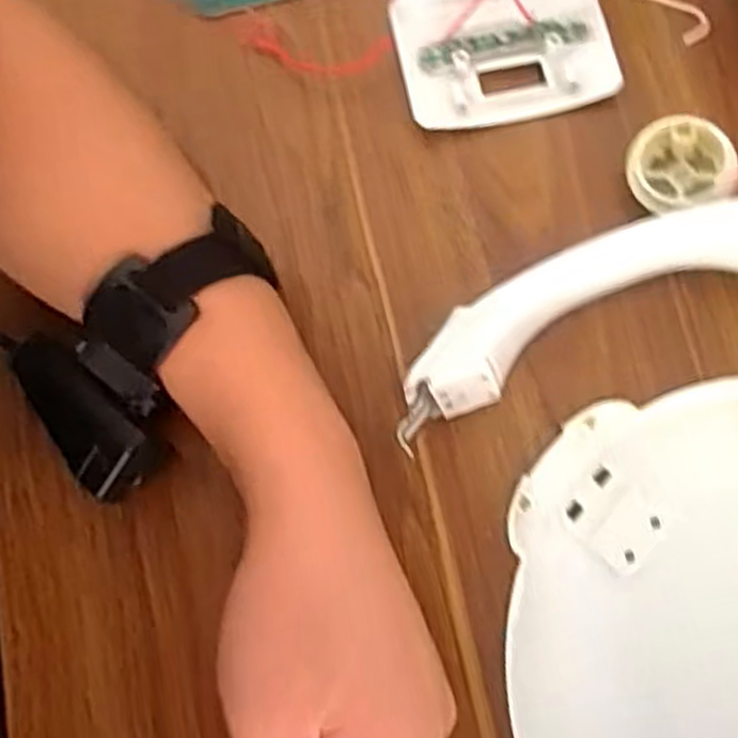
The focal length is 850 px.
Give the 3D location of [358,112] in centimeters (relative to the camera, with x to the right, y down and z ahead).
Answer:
(-0.4, -12.2, 39.6)

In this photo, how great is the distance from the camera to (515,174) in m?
0.39

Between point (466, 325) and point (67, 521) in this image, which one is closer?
point (466, 325)

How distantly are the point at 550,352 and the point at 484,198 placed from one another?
0.262 feet

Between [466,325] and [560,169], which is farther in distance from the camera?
[560,169]

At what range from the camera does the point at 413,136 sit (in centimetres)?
39.2

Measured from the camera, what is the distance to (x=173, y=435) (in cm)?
37.6

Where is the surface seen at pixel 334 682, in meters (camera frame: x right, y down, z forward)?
(-0.008, 0.095, 0.285)

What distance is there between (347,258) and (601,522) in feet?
0.52

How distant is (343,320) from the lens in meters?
0.38

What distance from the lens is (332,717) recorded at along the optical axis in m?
0.28

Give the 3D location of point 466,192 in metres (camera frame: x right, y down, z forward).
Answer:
(0.046, -0.083, 0.389)

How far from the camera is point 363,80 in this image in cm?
39.5

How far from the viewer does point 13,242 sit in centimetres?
34.6

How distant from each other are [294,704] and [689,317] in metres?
0.22

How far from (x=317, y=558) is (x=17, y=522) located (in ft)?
0.52

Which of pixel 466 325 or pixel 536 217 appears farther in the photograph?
pixel 536 217

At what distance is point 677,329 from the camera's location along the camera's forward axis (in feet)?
1.18

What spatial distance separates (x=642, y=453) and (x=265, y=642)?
16.1cm

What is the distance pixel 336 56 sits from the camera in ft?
1.32

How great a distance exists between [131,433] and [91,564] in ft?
0.25
